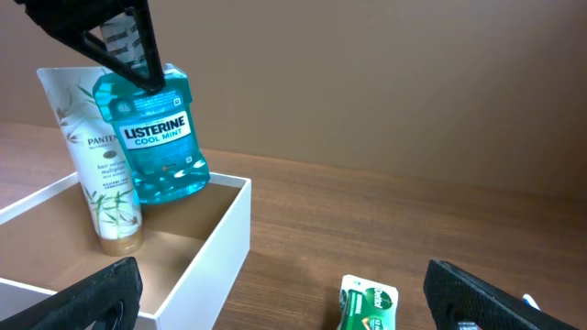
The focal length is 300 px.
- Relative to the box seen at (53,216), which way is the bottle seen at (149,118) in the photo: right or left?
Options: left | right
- right
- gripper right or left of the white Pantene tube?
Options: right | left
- right
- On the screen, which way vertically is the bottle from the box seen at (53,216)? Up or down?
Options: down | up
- up
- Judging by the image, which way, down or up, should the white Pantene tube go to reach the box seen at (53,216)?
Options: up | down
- down
